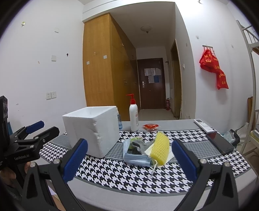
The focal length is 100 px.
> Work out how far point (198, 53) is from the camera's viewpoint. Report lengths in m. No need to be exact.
1.06 meters.
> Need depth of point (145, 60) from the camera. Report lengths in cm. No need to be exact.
376 centimeters.
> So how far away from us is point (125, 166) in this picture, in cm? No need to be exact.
28 centimeters.
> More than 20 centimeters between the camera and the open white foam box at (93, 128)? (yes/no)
Yes.
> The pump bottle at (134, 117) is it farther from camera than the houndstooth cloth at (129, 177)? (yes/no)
Yes.
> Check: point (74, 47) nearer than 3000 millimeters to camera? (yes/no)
Yes.
